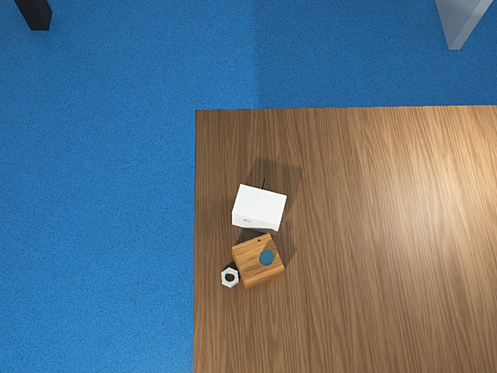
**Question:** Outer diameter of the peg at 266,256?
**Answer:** 0.032 m

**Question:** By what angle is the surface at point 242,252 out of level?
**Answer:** 0 degrees

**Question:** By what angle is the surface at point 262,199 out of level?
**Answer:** 0 degrees

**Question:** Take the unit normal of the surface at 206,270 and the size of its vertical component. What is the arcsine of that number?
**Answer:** 90 degrees

